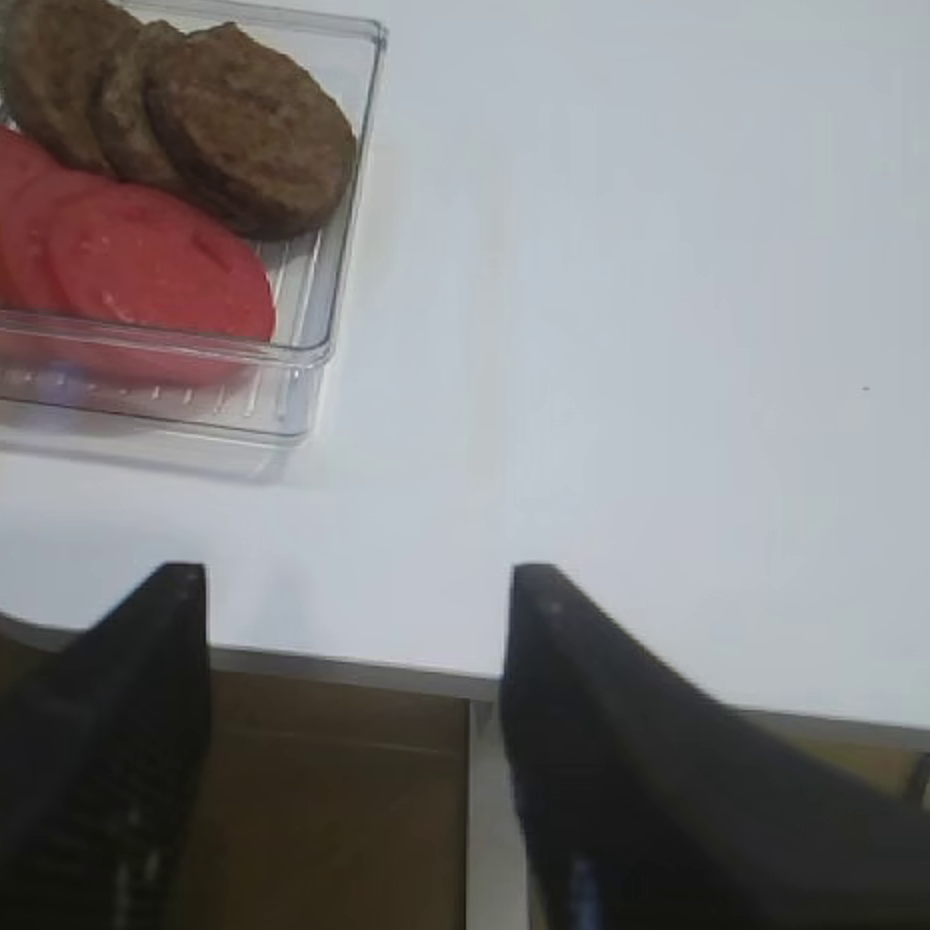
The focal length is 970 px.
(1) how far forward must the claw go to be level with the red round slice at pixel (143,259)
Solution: 23.8 centimetres
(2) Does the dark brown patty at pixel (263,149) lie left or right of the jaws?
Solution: Left
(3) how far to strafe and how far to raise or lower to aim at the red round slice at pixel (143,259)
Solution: Left by 7.5 centimetres and up by 0.6 centimetres
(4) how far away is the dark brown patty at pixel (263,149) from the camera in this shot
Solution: 37.3 centimetres
